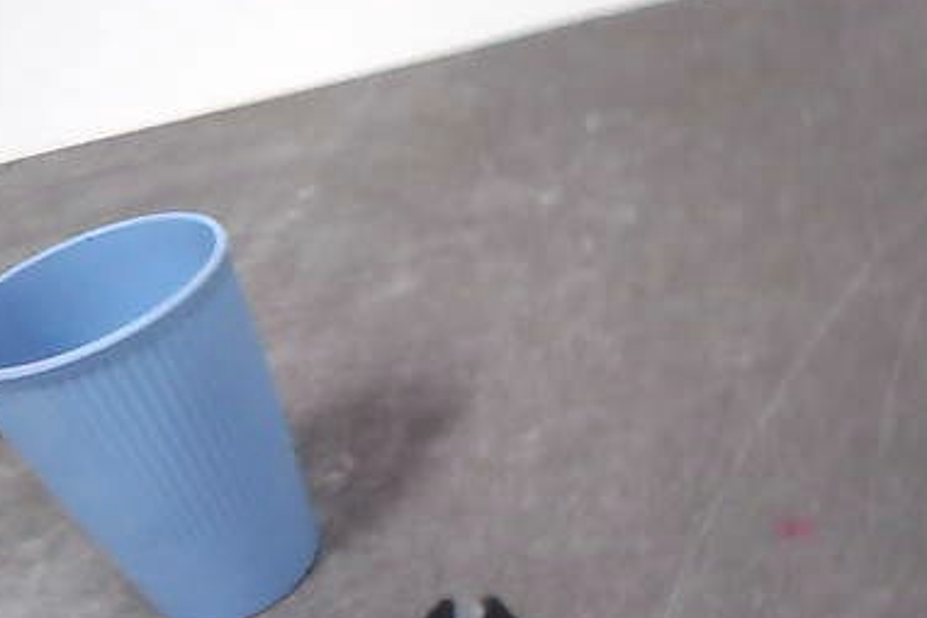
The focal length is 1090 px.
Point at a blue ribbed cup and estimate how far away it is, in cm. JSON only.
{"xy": [113, 356], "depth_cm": 26.8}
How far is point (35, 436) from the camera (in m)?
0.282
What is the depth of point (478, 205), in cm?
52.8
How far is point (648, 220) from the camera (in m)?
0.461
